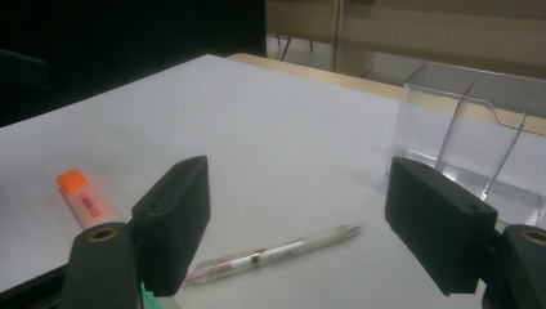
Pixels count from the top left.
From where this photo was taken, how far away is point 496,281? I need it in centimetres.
about 6.3 centimetres

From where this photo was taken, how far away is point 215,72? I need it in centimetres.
about 55.5 centimetres

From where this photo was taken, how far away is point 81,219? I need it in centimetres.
about 25.4 centimetres

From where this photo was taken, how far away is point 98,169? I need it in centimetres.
about 32.8 centimetres

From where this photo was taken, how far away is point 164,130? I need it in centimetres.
about 39.1 centimetres

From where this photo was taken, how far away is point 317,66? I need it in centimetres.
about 231.2 centimetres

